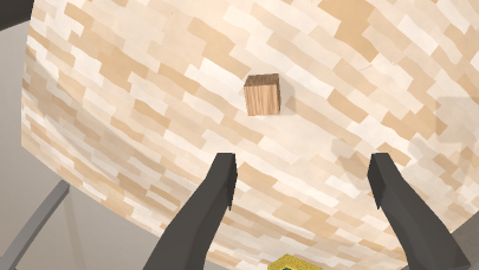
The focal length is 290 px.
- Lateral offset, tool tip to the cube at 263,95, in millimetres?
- Left 31 mm.
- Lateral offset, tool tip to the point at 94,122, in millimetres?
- Left 265 mm.
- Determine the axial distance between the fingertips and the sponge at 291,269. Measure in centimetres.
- 11.0 cm.
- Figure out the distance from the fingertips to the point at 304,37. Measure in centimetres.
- 15.1 cm.
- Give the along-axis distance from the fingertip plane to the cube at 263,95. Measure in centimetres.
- 11.6 cm.
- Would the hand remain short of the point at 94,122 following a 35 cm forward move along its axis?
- No.
